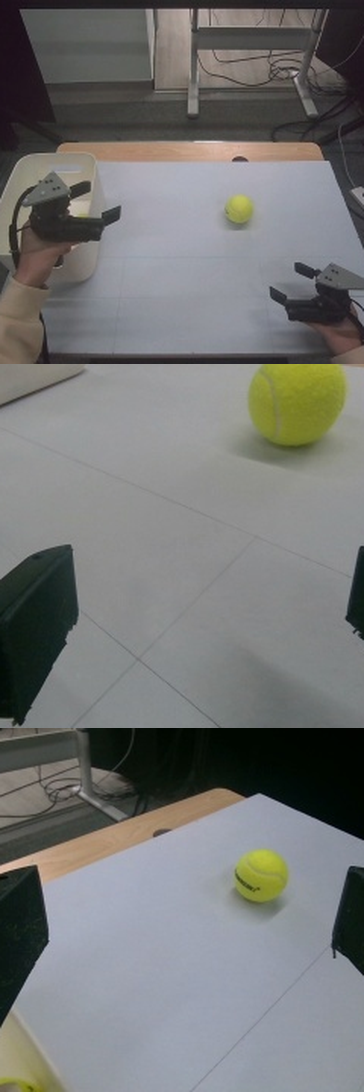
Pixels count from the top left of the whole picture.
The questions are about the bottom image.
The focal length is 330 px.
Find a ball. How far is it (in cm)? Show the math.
Pixel: (261, 874)
Opposite edges: (261, 849), (261, 903)
Size in pixels = 903 - 849 = 54 px
Physical size ≈ 6.5 cm
Distance from the camera = focal length · physical size / size in pixels = 330 · 6.5 / 54 = 39.7 cm
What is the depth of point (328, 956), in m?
0.372
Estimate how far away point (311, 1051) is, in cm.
28.6
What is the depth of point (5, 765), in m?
1.661
